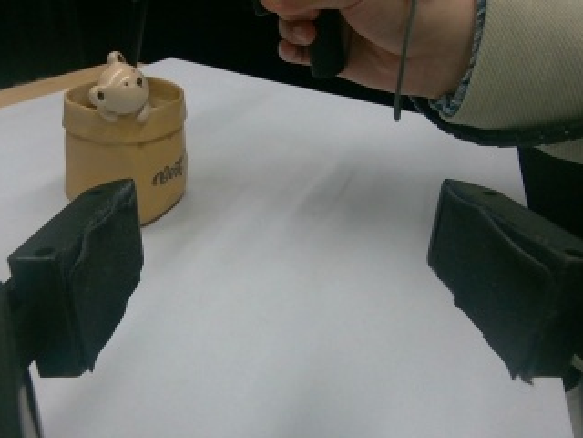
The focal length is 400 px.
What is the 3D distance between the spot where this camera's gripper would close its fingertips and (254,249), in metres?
0.14

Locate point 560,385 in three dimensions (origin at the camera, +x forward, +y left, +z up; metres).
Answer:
(0.203, -0.130, -0.081)

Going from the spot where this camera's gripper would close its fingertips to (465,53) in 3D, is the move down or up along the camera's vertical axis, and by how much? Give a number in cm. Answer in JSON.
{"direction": "up", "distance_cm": 11.1}

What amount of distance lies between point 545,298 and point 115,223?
0.287 ft

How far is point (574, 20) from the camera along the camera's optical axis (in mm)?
245

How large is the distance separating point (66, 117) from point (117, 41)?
45.02 inches

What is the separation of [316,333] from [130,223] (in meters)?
0.14

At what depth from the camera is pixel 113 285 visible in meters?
0.09

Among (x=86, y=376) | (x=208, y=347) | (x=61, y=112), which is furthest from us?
(x=61, y=112)

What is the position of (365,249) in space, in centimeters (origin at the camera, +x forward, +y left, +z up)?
(27.4, -4.9, -2.0)

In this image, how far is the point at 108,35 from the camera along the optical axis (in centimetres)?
117.2

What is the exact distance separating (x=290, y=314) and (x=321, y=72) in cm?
17.0

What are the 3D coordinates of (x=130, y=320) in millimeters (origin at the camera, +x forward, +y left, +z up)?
(194, 82, -51)

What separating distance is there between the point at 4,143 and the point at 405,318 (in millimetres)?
350

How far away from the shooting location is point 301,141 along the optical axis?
41.4 cm

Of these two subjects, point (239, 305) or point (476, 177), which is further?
point (476, 177)

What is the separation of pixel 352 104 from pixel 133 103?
39.3 centimetres

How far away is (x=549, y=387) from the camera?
20.2 centimetres

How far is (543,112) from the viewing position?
0.897 ft

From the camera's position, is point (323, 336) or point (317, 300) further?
point (317, 300)

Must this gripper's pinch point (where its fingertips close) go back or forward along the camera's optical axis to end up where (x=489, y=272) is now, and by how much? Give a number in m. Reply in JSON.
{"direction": "back", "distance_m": 0.025}

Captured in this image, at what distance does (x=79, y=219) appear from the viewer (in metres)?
0.08

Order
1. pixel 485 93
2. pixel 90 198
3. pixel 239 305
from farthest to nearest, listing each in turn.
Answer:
pixel 485 93
pixel 239 305
pixel 90 198

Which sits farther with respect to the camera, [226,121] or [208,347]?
[226,121]

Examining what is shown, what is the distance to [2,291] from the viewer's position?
6.3 cm

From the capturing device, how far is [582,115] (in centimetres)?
27.3

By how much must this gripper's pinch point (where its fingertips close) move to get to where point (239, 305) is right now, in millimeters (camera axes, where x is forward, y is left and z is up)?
(101, 29, -41)
